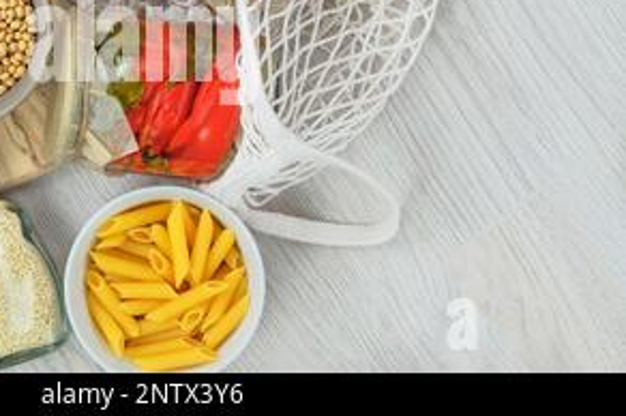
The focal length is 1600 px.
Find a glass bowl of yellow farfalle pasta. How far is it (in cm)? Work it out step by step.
Location: (164, 284)
Edge pixels: (65, 288), (262, 279)
Apparent span = sqrt((262 - 65)^2 + (288 - 279)^2) = 197 px
True span ≈ 12.6 cm
Distance = focal length * true span / apparent span = 1600 * 12.6 / 197 = 102.3 cm
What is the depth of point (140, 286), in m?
1.01
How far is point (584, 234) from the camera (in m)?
1.07
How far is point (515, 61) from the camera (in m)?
1.06
